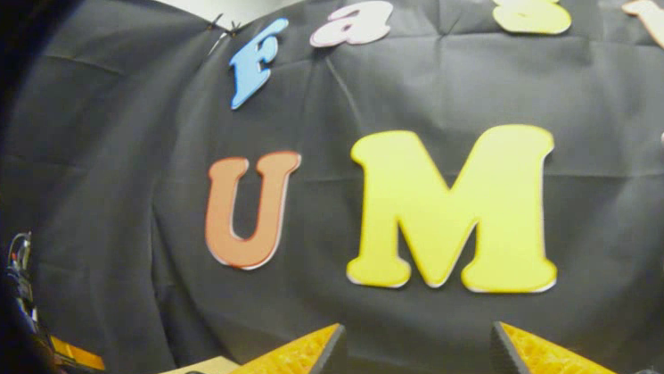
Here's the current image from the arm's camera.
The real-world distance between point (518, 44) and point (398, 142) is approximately thirty-nine centimetres.
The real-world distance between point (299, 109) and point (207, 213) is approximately forty centimetres.
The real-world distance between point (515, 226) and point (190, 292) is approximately eighty-five centimetres.
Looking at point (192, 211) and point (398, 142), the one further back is point (192, 211).
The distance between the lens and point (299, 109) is sixty-nine centimetres.
